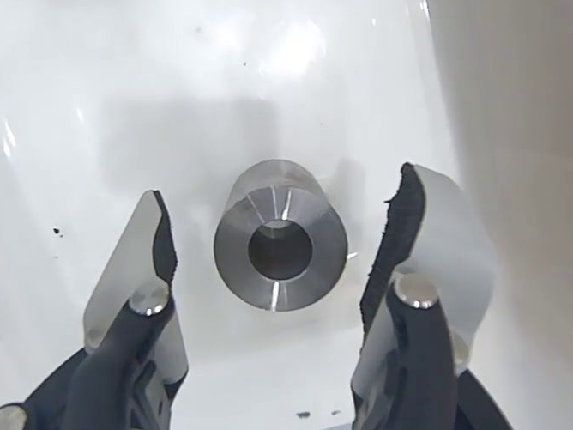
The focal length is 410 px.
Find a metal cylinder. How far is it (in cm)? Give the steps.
Pixel: (280, 240)
Edges: (219, 274), (330, 205)
Size in the image = sqrt((330 - 219)^2 + (274 - 205)^2) = 131 px
Real size: about 3.5 cm
Depth = focal length * real size / size in the image = 410 * 3.5 / 131 = 11.0 cm
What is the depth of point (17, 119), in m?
0.157
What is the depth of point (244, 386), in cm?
18.2
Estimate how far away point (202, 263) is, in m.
0.169
